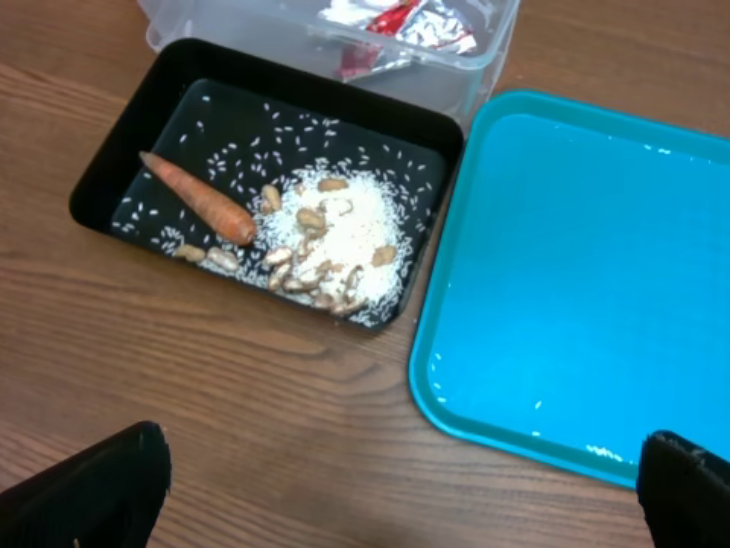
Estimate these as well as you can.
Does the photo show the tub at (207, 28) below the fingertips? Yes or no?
no
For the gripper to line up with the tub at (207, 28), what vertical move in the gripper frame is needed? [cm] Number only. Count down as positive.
-7.8
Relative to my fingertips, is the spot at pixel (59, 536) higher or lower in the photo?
lower
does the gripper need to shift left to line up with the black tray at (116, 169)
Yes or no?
yes
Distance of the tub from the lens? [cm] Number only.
42.3
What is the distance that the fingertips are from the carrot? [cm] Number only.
35.6
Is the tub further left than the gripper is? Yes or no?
yes
